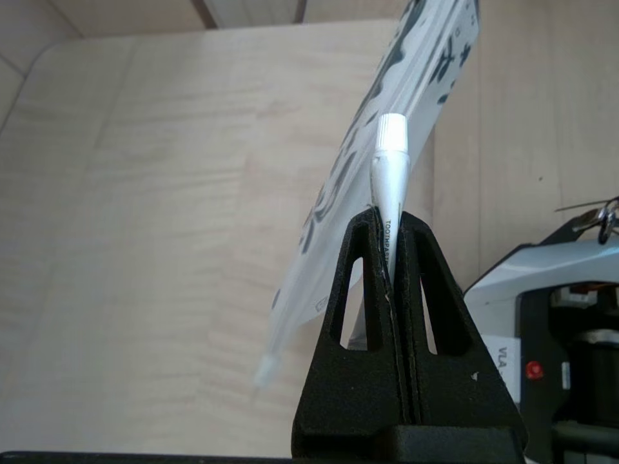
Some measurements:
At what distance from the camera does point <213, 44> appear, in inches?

~14.4 in.

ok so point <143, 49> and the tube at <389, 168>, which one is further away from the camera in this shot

Point <143, 49>.

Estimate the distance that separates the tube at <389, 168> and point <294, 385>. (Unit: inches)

~6.5 in.

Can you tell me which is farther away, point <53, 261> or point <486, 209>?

Point <486, 209>.

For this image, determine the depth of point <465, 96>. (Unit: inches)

~44.3 in.

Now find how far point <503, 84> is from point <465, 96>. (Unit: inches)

~4.4 in.

